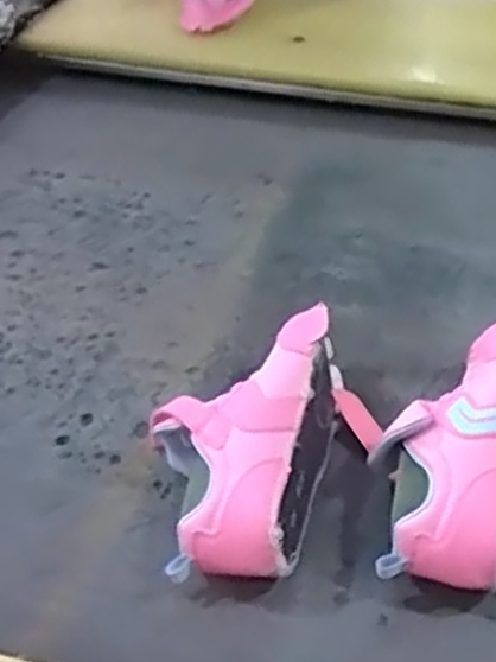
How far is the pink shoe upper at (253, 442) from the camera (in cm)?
67.9
